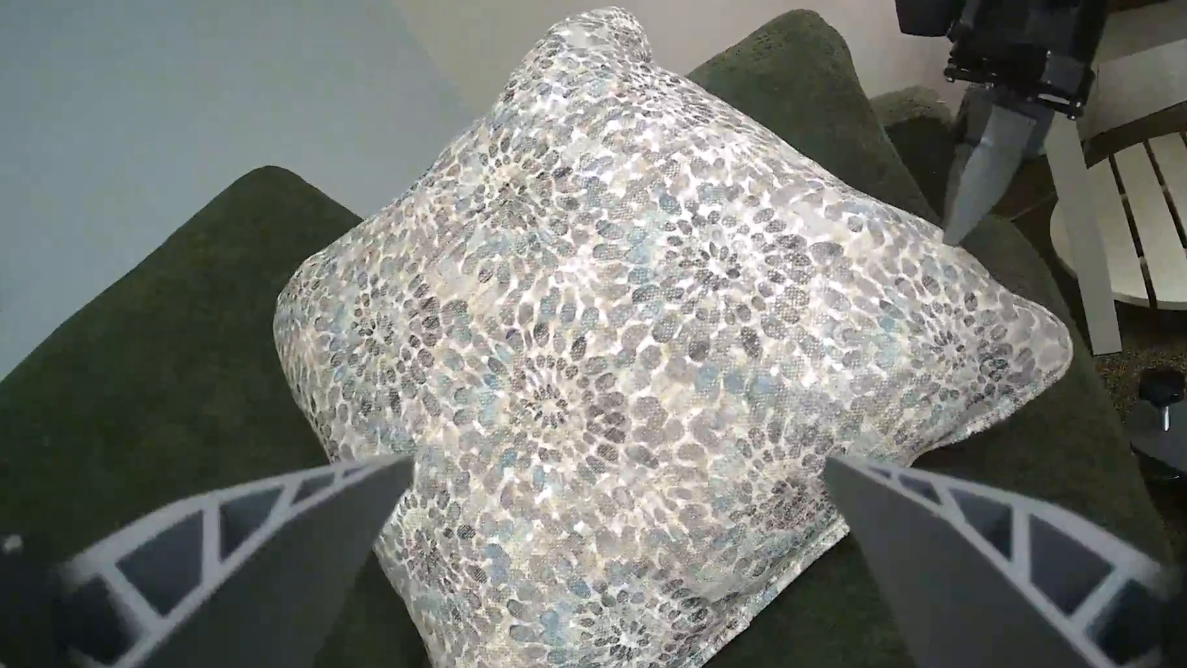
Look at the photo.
Relative to the plain green cushion at (154,399), the pillow at (624,318) is on the right in the image.
the plain green cushion at (154,399) is the destination; in depth from the camera, the pillow at (624,318) goes farther
